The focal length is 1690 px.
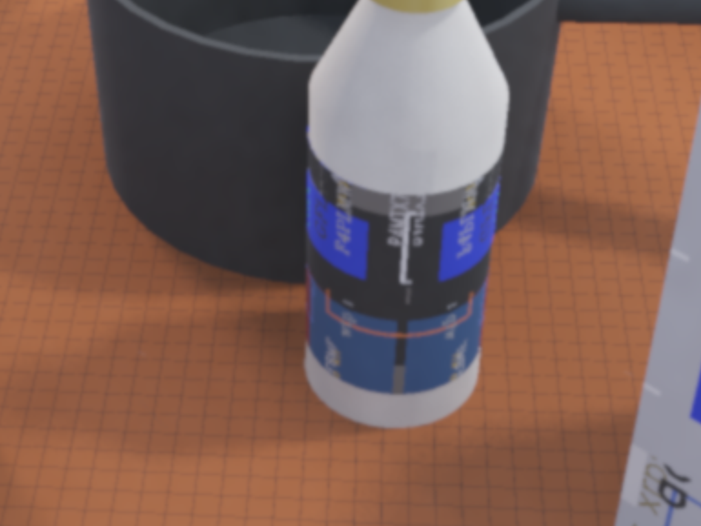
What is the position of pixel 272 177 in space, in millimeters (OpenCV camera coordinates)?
(-26, -28, 550)

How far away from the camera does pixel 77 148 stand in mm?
635

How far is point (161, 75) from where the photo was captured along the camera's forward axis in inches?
21.35

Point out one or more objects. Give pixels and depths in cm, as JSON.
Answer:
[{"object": "bottle", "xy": [403, 182], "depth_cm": 46.7}]

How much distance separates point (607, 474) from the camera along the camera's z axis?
1.712 ft

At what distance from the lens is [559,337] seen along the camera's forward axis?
56.6 centimetres

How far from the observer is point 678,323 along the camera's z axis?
433mm

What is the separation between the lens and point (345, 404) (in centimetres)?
53.3

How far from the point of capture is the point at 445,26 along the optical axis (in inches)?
17.82

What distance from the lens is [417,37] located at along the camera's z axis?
451 mm
